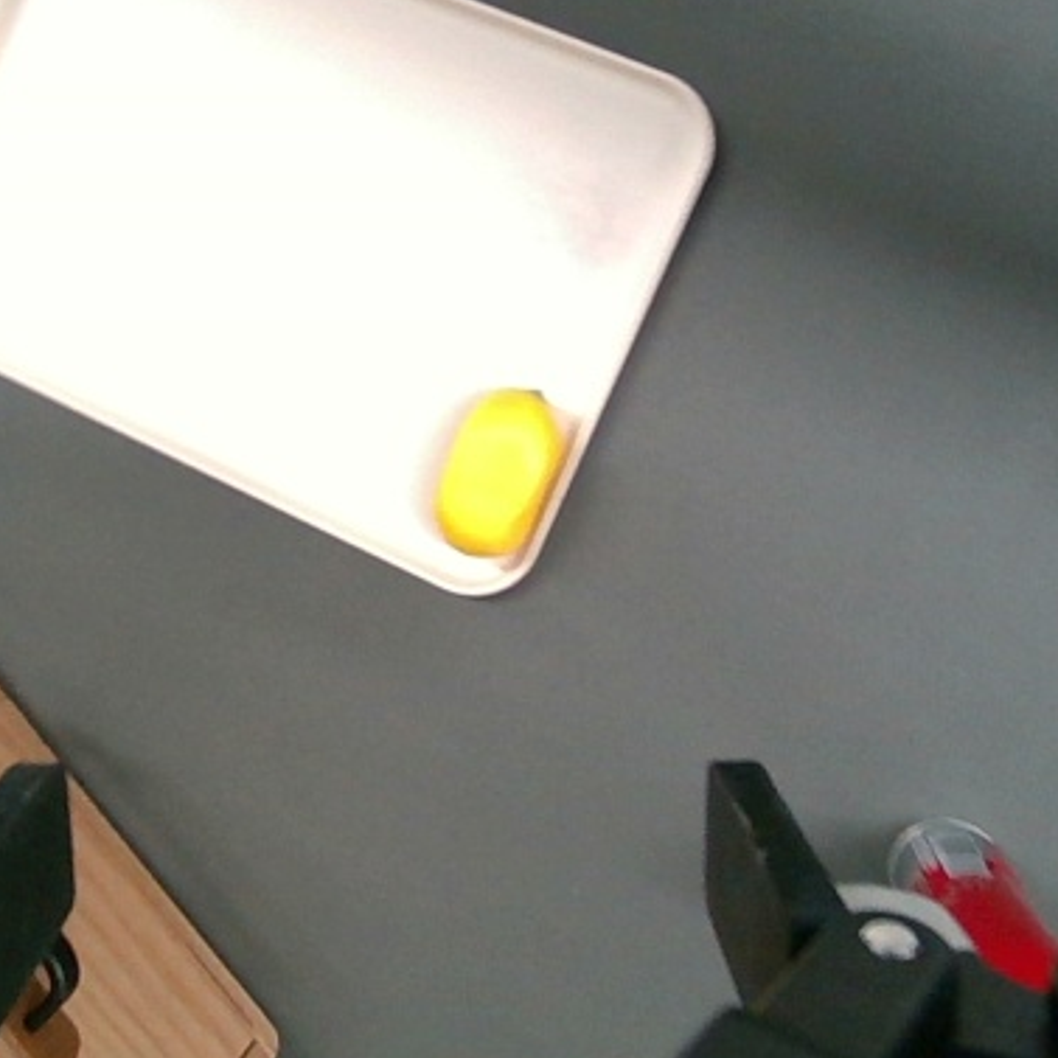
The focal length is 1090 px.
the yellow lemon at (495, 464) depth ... 496mm
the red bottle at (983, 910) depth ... 432mm
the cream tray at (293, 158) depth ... 552mm
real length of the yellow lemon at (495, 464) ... 81mm
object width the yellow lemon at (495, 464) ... 51mm
